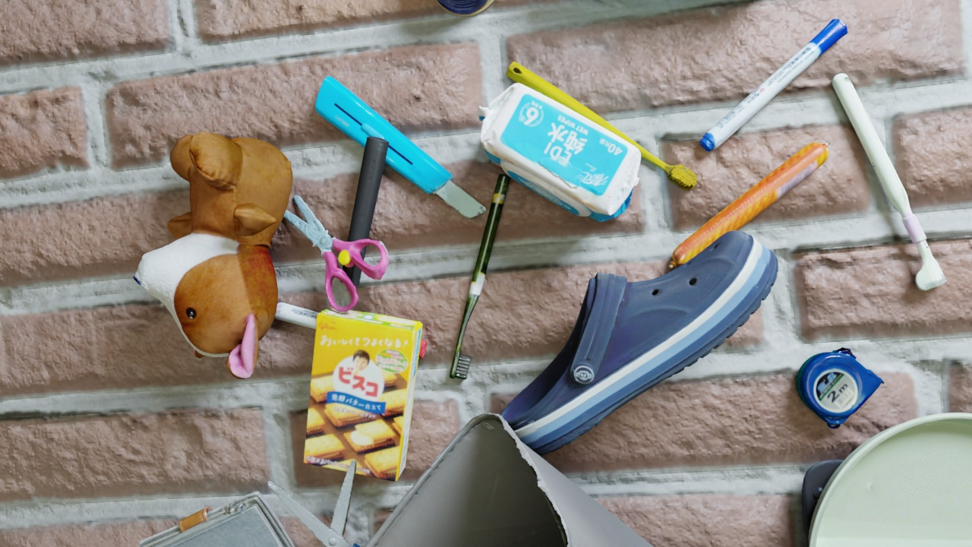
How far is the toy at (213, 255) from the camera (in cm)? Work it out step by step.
Opposite edges: (261, 140), (198, 357)
True size parallel to the image plane ≈ 19.1 cm
Size in the image = √((261 − 198)² + (357 − 140)²) = 226 px
Focal length ≈ 700 px
Depth = focal length × true size ÷ size in the image = 700 × 19.1 ÷ 226 = 59.2 cm
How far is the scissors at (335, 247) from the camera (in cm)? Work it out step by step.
Opposite edges: (283, 216), (385, 273)
True size parallel to the image plane ≈ 10.2 cm
Size in the image = √((385 − 283)² + (273 − 216)²) = 117 px
Depth = focal length × true size ÷ size in the image = 700 × 10.2 ÷ 117 = 61.0 cm
